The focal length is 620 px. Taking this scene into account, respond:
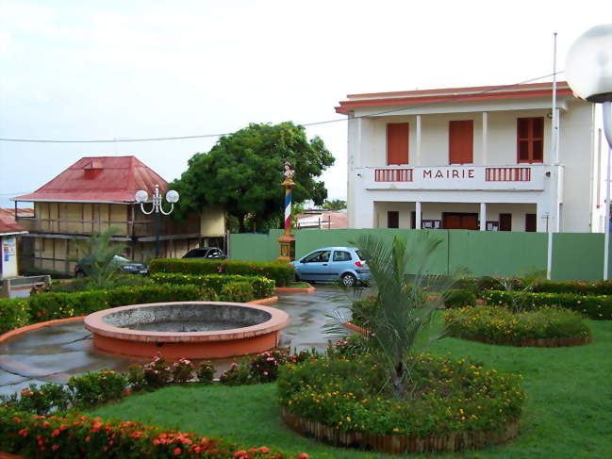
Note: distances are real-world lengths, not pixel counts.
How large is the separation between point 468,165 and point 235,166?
12387 mm

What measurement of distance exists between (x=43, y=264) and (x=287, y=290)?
2336 centimetres

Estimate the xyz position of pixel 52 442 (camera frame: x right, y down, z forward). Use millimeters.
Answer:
(-2486, 2088, 6103)

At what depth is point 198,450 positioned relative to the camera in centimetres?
550

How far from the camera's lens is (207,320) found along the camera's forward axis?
14306 millimetres

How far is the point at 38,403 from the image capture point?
7260mm

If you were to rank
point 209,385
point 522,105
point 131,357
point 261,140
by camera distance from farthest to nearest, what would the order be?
1. point 261,140
2. point 522,105
3. point 131,357
4. point 209,385

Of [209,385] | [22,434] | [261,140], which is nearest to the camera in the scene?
[22,434]

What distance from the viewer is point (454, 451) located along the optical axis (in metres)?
6.18

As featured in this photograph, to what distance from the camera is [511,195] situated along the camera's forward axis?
2448 centimetres

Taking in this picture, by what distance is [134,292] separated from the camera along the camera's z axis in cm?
1636

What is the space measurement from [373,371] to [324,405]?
117 centimetres

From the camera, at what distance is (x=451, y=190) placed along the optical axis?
25542 millimetres

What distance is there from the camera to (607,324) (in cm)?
1391

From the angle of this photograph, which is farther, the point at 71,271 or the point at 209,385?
the point at 71,271

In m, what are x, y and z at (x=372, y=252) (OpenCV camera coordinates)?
(0.77, 0.26, 7.18)

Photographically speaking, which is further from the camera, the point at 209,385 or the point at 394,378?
the point at 209,385

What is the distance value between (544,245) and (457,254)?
3.04 meters

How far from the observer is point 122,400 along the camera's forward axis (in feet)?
26.8

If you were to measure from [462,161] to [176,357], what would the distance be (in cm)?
1890

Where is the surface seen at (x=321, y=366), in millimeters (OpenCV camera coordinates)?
(189, 1718, 7824)

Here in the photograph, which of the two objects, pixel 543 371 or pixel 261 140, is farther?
pixel 261 140

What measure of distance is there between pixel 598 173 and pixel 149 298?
1905 centimetres
